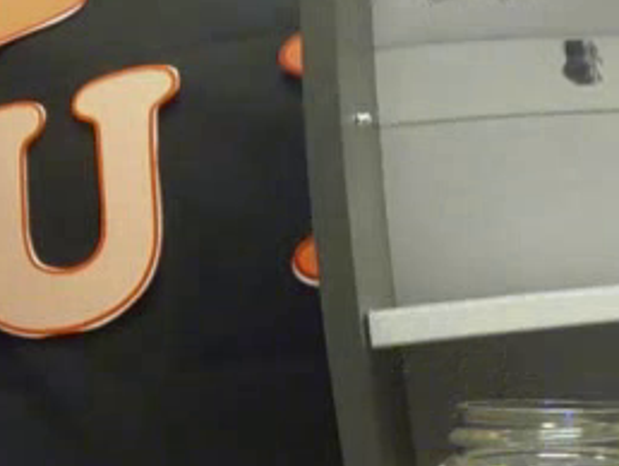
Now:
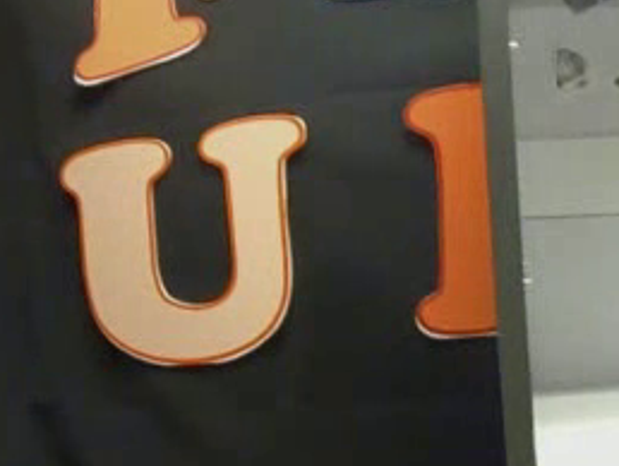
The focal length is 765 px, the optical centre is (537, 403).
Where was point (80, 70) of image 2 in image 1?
out of view
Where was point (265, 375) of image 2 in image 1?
[136, 342]
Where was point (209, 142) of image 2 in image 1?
[83, 99]
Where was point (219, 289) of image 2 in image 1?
[89, 249]
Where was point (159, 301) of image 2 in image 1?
[29, 267]
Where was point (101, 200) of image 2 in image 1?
out of view
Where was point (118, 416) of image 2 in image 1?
out of view
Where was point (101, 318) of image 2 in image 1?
out of view
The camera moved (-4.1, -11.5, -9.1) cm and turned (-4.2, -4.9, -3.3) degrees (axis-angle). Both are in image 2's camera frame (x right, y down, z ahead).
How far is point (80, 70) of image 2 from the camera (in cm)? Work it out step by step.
In image 1: out of view, so can't triangulate
Estimated depth ~ 75.7 cm
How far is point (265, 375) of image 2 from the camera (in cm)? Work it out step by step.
In image 1: (136, 342)
Lens distortion: too large to triangulate
Estimated depth ~ 83.9 cm
